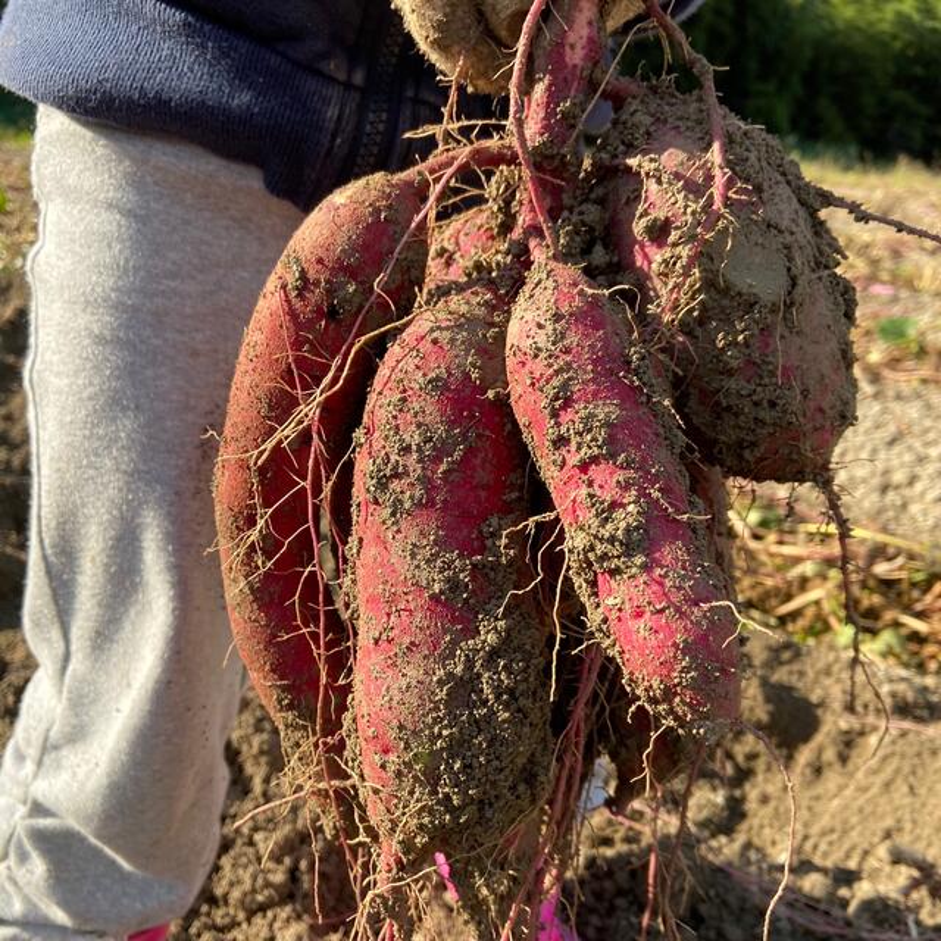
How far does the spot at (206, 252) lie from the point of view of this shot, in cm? 62.2 cm.
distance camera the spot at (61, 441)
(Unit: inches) 24.7 in.
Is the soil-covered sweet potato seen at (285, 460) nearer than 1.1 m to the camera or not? Yep.
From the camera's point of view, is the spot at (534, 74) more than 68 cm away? Nope.
